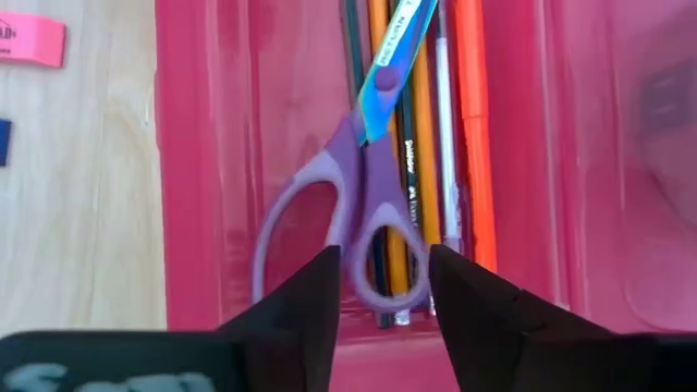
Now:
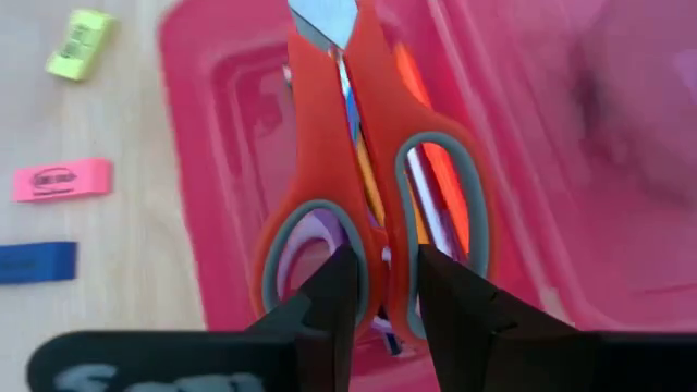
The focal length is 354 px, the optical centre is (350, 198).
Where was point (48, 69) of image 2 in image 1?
out of view
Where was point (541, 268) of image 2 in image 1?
[560, 273]
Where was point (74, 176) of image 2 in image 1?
[12, 34]
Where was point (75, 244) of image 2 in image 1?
[9, 124]
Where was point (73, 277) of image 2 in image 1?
[6, 162]
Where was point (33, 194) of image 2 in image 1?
out of view
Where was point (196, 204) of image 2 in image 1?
[173, 108]
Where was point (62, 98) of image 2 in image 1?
out of view
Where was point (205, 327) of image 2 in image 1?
[163, 255]
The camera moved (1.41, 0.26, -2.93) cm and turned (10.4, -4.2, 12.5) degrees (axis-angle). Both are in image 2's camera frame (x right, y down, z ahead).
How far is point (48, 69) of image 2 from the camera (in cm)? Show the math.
In image 1: out of view, so can't triangulate
Depth by eye ≈ 21.8 cm
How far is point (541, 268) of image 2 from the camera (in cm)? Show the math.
In image 1: (560, 273)
Lens distortion: small
With the camera's turn undone = (560, 273) rotated by (-10.4, 4.2, -12.5) degrees = (628, 292)
Shift in x = 628 - 541 = 87 px
Pixels from centre = 628 - 350 = 278 px
Depth = (focal length × move right - pixels from centre × move ahead) / shift = (354 × 1.41 - 278 × (-2.93)) / 87 = (499.14 - (-814.54)) / 87 = 1313.68 / 87 = 15.1 cm
